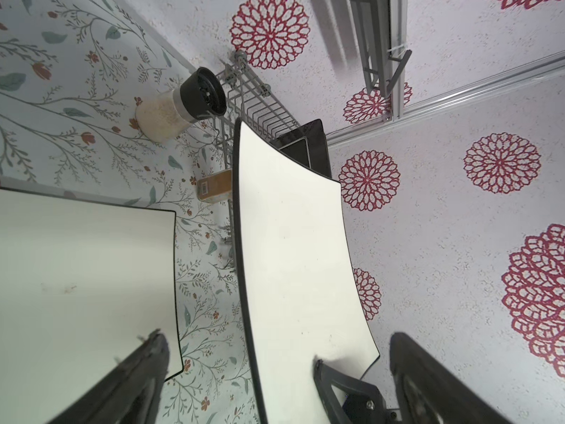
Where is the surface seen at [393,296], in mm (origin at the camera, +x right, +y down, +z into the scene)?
(358, 255, 768)

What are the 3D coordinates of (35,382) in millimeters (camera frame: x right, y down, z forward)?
(-228, 148, 217)

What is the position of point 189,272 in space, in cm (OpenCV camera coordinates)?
(-15.9, 9.6, 40.4)

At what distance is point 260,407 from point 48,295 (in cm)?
24.1

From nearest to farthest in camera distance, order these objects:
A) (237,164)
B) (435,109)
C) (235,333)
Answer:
1. (237,164)
2. (235,333)
3. (435,109)

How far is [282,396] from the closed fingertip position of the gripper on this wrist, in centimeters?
8.5

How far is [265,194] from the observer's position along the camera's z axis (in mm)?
186

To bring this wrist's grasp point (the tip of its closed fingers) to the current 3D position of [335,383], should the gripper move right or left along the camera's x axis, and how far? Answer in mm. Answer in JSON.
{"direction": "right", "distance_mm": 46}

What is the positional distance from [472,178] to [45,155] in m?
0.955

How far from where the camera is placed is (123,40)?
14.50 inches

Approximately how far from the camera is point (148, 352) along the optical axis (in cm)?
7.7

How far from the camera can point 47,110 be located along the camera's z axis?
265 mm

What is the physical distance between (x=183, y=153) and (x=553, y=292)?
94.6 cm

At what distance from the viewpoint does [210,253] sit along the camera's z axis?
45.6 cm

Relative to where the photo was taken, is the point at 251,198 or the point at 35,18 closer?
the point at 251,198

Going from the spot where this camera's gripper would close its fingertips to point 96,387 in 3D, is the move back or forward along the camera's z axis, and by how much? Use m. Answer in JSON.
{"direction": "back", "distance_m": 0.033}

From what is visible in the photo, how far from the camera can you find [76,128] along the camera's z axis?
0.288 m

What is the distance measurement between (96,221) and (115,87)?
0.194m

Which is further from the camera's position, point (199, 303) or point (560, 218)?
point (560, 218)

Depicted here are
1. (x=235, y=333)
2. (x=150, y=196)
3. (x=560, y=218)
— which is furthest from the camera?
(x=560, y=218)

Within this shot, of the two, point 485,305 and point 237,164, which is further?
point 485,305

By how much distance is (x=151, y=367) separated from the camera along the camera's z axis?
7.7 cm

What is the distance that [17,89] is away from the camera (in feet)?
0.802

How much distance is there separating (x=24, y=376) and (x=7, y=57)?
0.973ft

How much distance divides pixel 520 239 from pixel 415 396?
836 mm

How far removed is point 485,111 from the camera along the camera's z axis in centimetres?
73.0

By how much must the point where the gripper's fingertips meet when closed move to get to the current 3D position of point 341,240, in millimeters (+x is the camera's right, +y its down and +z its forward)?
(73, -17, 201)
